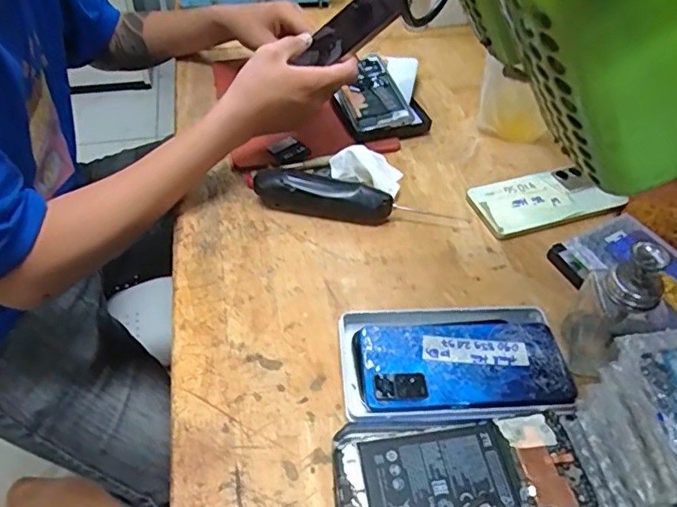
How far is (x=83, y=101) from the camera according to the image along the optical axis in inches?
73.46

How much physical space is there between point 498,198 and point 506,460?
0.980ft

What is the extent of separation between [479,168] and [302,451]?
0.385m

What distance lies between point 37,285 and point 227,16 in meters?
0.406

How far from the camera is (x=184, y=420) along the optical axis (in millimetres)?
427

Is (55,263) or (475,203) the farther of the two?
(475,203)

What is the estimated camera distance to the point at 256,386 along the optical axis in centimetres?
45.2

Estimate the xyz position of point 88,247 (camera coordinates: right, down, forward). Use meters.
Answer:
(-0.237, -0.006, 0.536)

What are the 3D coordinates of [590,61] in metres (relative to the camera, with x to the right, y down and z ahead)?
(0.084, -0.064, 0.189)

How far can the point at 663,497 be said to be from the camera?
0.342 meters

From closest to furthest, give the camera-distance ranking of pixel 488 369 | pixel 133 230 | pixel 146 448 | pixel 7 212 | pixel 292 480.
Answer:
1. pixel 292 480
2. pixel 488 369
3. pixel 7 212
4. pixel 133 230
5. pixel 146 448

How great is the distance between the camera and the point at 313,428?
0.430m

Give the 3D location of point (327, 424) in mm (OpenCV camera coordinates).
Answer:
(-8, 130, 433)

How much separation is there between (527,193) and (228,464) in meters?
0.404

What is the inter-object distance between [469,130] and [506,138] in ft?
0.151

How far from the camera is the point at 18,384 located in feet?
2.086

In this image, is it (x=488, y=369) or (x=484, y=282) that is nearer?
(x=488, y=369)

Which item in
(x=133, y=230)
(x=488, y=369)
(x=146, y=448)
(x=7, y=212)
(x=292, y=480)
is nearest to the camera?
(x=292, y=480)

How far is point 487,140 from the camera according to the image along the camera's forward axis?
27.01 inches

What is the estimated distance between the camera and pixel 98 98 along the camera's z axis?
1.894 metres

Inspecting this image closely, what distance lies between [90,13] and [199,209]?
41.6 cm

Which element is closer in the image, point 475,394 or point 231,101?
point 475,394

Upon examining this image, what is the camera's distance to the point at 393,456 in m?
0.385
